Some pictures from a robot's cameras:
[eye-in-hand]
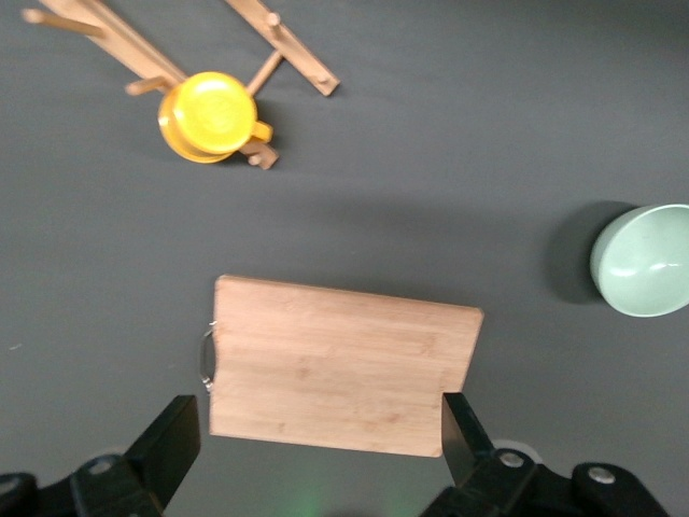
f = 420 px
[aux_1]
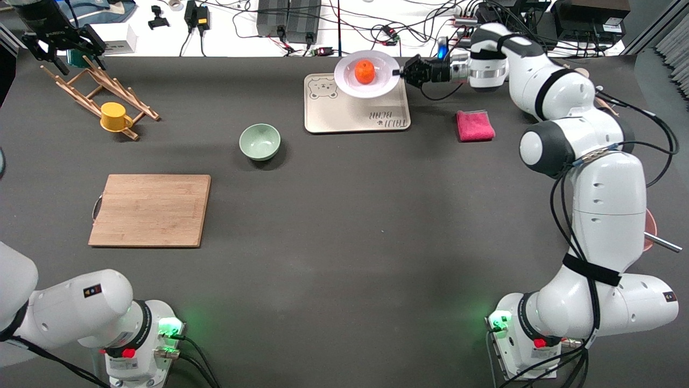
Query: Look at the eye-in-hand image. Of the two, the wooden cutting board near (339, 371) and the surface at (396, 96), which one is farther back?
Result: The wooden cutting board near (339, 371).
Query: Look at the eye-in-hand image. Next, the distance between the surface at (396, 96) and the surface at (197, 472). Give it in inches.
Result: 23.4 inches.
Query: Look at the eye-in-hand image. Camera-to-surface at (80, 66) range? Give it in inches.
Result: 17.0 inches.
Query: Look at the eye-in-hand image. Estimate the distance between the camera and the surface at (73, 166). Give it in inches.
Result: 18.4 inches.
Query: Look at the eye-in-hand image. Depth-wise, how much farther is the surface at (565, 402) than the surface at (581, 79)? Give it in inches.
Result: 5.7 inches.
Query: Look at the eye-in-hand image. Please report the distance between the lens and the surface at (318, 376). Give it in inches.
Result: 21.8 inches.
